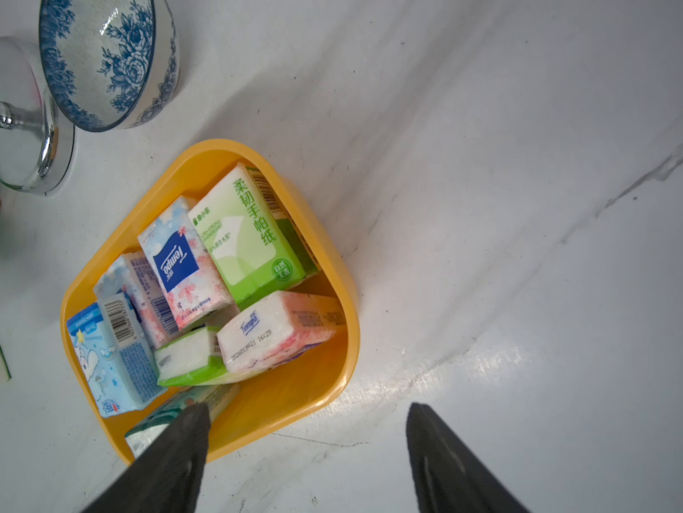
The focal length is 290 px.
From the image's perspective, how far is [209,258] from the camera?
180 mm

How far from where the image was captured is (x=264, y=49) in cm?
20.8

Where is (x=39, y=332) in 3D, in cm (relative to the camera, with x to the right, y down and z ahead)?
(-39.7, 9.3, 33.0)

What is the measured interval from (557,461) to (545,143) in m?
0.181

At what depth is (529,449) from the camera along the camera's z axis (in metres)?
0.201

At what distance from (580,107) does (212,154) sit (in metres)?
0.205

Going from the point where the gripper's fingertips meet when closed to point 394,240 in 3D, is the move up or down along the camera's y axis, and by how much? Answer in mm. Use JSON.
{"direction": "up", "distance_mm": 61}

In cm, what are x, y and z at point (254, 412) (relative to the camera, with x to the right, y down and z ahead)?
(-6.4, 10.6, 20.2)

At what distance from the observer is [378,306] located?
8.39 inches

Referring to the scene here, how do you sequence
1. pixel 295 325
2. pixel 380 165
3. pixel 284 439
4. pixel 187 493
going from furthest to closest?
1. pixel 284 439
2. pixel 380 165
3. pixel 295 325
4. pixel 187 493

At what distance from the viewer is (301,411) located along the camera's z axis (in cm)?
16.6

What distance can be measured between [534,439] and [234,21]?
1.128ft

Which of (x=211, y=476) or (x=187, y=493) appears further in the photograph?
(x=211, y=476)

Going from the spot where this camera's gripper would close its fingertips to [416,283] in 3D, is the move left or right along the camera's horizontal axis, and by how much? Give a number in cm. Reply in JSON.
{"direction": "right", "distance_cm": 6.1}

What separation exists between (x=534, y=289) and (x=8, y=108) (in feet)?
1.638

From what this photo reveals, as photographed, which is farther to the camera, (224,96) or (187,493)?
(224,96)

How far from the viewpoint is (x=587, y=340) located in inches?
7.30

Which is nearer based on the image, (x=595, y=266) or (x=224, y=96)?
(x=595, y=266)

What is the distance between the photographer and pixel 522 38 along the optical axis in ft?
0.566

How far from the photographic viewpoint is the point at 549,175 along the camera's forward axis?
0.179 metres

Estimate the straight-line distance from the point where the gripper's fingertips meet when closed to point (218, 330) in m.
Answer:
0.112

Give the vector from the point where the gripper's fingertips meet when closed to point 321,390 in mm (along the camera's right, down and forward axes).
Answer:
(-1, 21, 72)

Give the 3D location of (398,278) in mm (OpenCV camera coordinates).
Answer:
(38, 14, 207)

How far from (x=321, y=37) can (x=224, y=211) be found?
13.2 centimetres

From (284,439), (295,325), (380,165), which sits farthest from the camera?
(284,439)

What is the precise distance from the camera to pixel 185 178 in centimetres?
17.6

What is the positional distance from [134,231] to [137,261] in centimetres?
2.1
